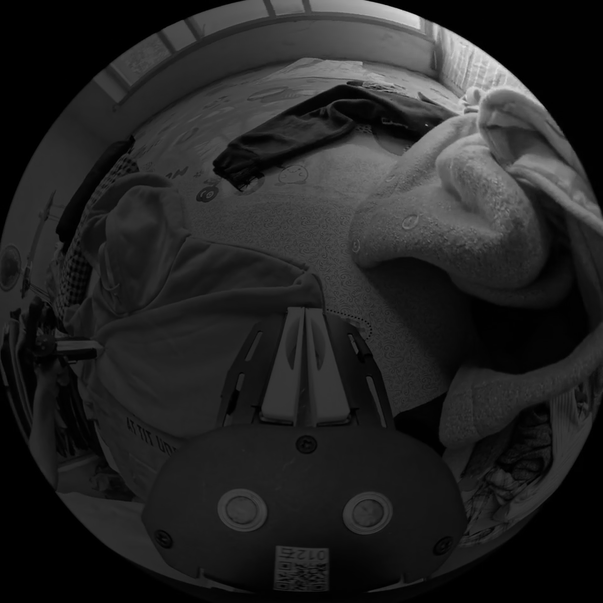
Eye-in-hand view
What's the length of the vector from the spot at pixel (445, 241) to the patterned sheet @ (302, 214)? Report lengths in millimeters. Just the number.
162
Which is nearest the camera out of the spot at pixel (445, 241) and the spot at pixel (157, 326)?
spot at pixel (445, 241)
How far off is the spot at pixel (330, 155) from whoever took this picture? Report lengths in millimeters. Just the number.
204
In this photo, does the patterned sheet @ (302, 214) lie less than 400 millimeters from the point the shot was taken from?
yes
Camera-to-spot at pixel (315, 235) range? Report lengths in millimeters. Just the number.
190
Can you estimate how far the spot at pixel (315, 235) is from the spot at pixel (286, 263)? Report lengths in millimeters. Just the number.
50
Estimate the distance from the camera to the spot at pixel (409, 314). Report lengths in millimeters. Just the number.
166
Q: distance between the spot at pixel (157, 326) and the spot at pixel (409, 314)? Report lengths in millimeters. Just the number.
305
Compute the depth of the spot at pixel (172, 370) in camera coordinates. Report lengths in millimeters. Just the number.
173
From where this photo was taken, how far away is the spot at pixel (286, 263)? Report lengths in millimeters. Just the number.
175
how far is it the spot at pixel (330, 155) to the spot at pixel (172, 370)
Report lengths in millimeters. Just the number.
368
